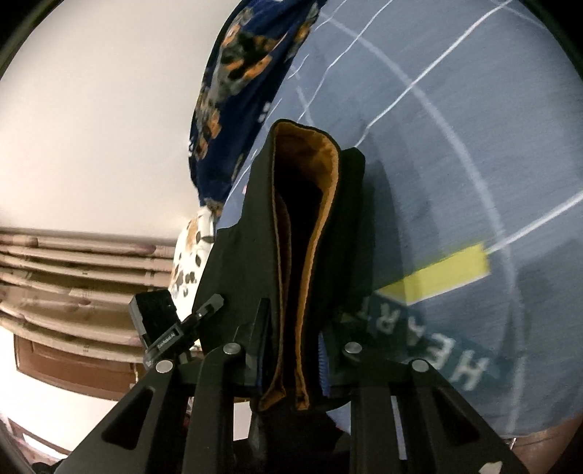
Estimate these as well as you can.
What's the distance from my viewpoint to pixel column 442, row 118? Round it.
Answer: 4 in.
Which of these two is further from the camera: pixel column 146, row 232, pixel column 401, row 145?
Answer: Pixel column 146, row 232.
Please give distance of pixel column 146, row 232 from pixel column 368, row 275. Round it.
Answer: 52 in.
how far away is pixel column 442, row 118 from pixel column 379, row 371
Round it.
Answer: 6 in.
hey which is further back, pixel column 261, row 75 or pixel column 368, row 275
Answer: Pixel column 261, row 75.
